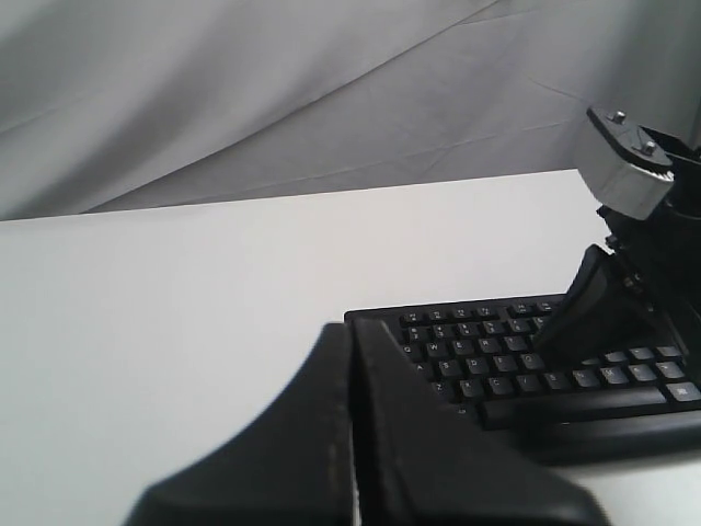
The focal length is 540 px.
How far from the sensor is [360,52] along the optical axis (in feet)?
2.987

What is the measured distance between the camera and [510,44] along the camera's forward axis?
97.2 cm

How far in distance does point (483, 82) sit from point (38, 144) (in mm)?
759

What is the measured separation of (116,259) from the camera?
0.542 metres

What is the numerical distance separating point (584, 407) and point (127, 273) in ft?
1.343

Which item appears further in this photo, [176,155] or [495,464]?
[176,155]

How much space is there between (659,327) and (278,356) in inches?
10.20

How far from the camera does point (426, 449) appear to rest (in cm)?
6.6

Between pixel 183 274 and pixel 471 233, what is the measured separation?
290mm

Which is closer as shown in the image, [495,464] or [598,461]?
[495,464]

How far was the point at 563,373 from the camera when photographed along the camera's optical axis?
356mm

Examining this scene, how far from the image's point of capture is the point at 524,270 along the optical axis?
50.1 centimetres

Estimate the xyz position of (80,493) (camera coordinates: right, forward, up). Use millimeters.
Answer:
(-158, 321, -150)

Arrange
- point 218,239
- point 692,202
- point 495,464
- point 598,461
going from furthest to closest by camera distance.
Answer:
point 218,239, point 598,461, point 692,202, point 495,464

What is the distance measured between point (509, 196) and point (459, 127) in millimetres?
455

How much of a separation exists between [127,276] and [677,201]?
452mm

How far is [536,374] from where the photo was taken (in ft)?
1.165

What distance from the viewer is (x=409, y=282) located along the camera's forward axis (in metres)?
0.491

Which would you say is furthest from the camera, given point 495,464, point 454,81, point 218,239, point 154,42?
point 454,81

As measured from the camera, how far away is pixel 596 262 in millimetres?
295

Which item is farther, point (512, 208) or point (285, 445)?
point (512, 208)

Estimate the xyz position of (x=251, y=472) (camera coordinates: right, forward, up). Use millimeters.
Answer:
(-11, 61, -26)

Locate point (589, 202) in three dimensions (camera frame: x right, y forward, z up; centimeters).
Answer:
(27.1, 61.0, 4.1)
